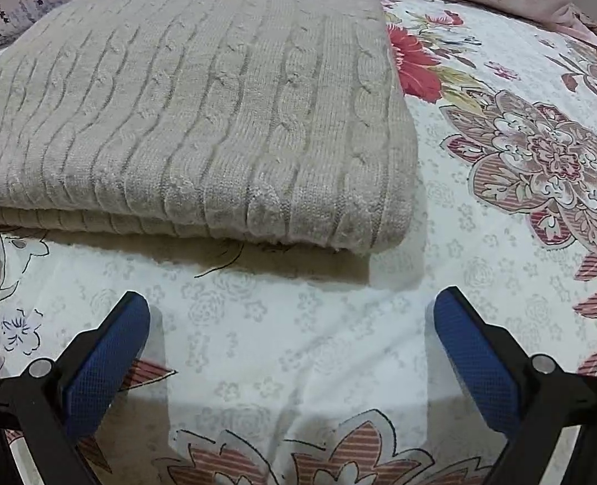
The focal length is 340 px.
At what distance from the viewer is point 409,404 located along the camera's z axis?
9.5cm

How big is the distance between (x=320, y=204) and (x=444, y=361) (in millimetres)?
66

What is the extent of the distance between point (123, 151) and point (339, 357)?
0.096 meters

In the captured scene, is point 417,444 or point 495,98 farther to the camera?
point 495,98

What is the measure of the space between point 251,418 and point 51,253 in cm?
10.6

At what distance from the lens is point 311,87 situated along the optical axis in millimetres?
114

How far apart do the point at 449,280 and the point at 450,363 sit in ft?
0.101

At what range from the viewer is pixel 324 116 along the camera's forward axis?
0.108 meters

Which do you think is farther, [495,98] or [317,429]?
[495,98]

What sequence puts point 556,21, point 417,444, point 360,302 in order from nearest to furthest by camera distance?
point 417,444
point 360,302
point 556,21

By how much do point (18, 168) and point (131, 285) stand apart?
6.6 centimetres

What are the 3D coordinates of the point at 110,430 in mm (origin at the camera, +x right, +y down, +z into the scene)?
(-59, 63, 87)

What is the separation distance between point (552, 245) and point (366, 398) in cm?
10.6

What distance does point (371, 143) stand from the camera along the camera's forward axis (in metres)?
0.099

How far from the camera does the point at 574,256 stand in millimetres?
120

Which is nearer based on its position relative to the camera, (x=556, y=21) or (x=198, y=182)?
(x=198, y=182)

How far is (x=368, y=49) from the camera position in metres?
0.120

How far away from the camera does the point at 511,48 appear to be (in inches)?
8.81

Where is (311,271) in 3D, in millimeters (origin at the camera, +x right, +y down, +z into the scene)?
(5, 10, 118)

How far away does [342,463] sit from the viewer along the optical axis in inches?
3.42

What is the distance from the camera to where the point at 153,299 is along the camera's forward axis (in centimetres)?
11.2

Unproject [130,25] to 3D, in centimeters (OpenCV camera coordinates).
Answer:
(-8.0, -9.9, 12.3)

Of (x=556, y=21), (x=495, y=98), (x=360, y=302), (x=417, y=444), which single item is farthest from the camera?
(x=556, y=21)
